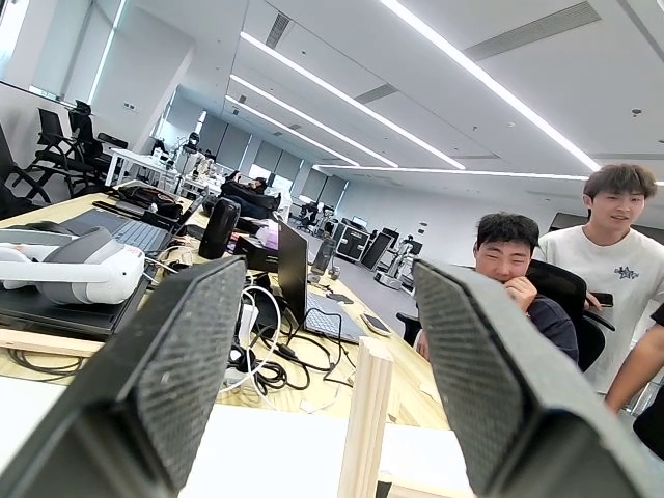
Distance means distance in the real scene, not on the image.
**Straight-line distance, the spot at pixel <619, 18> to the spot at pixel <358, 308>?**
218.8 cm

**How far does the camera sit from the spot at pixel <116, 455>?**
4.9 cm

**Depth to the spot at pixel <314, 388>, please.**
60.1 cm

**Camera distance of the spot at pixel <619, 18>?**
168.8 cm

**distance from camera to the spot at pixel <358, 308>?**
128.5 cm

**How much distance separates the camera from the spot at pixel <573, 253>?**
123.5 cm

**From the camera, how far is the spot at pixel <394, 343>?**
103.8 cm

**Estimate the camera's range to the spot at pixel <176, 316>.**
6.3 cm

